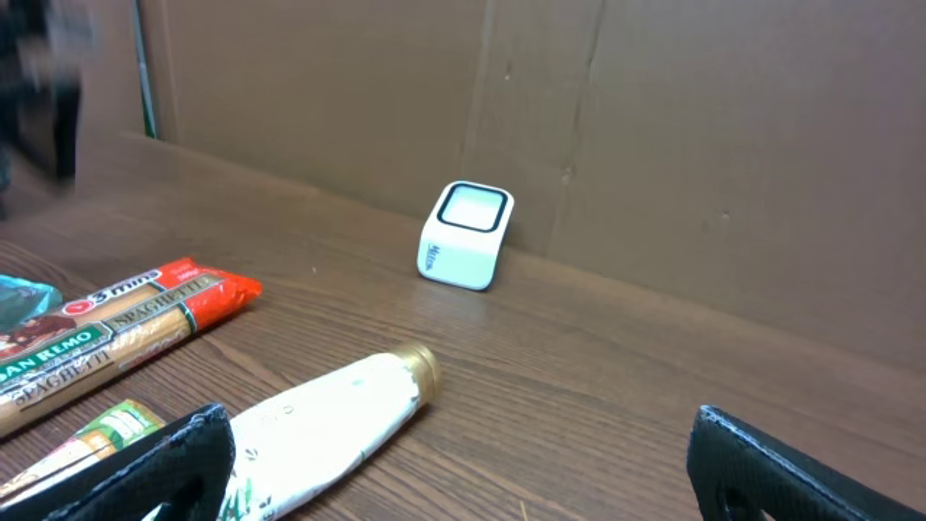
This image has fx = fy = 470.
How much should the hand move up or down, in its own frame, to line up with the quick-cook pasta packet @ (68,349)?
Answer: down: 116 millimeters
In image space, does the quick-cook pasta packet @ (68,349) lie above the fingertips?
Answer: yes
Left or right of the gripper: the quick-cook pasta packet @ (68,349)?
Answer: left
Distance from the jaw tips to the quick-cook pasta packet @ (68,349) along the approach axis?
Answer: 188 millimeters
